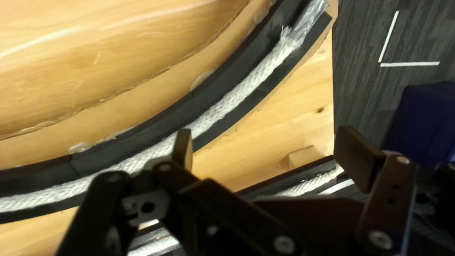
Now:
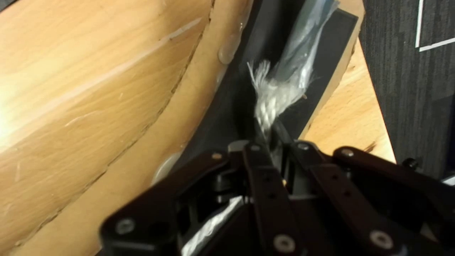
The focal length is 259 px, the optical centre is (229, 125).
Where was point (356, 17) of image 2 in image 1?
[331, 18]
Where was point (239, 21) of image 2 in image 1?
[270, 1]
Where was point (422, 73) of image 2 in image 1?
[377, 85]
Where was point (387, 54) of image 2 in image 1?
[355, 61]
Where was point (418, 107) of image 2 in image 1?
[366, 113]
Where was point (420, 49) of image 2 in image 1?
[381, 65]
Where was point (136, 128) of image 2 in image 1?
[180, 51]
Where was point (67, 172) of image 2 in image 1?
[128, 68]
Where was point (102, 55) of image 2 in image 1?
out of view
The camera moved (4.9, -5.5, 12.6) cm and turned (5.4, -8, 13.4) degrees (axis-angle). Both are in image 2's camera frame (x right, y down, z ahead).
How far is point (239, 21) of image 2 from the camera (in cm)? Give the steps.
Match in image 1: (270, 1)
Lens distortion: small
Without the rotation = (270, 1) rotated by (-5.4, 8, -13.4) degrees = (278, 17)
Disparity in x = 278 - 239 = 39 px
Pixels from centre = 278 - 229 = 49 px
Depth = (focal length · move right - pixels from centre · move ahead) / disparity = (259 · 4.9 - 49 · 12.6) / 39 = (1269.1 - 617.4) / 39 = 651.7 / 39 = 16.7 cm
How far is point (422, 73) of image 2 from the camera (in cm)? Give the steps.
Match in image 1: (377, 85)
Lens distortion: small
Without the rotation = (377, 85) rotated by (-5.4, 8, -13.4) degrees = (414, 67)
Disparity in x = 414 - 422 = -8 px, too small to triangulate
Depth by eye ≈ 128.5 cm
